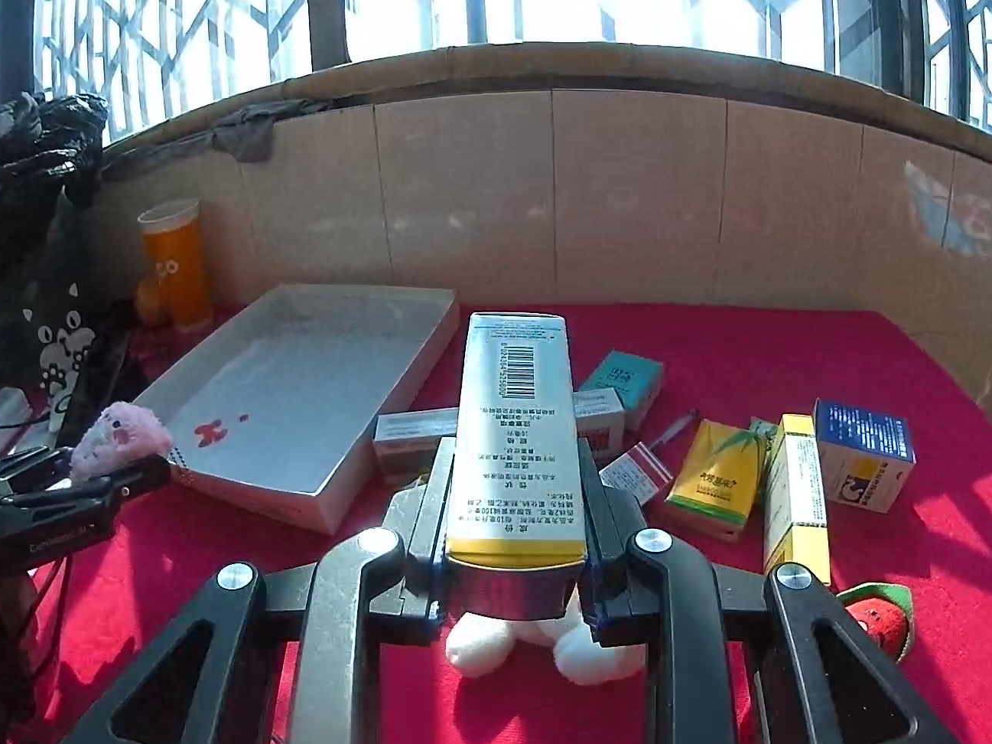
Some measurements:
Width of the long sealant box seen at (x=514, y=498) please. about 2.3 cm
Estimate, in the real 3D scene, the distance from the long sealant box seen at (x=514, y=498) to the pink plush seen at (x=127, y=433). about 24.3 cm
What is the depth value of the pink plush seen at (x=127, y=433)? about 19.4 cm
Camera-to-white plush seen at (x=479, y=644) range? about 18.5 cm
